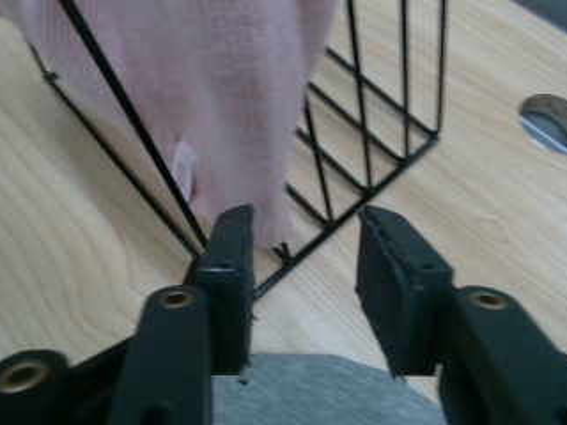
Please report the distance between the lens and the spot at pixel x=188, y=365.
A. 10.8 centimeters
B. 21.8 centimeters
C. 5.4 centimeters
C.
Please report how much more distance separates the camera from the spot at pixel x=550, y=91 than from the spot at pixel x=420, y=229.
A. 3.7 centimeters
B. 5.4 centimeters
B.
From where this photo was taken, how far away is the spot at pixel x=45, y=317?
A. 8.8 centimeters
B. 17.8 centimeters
B.
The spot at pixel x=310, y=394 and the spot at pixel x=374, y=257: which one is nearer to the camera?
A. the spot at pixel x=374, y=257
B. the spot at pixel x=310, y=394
A.
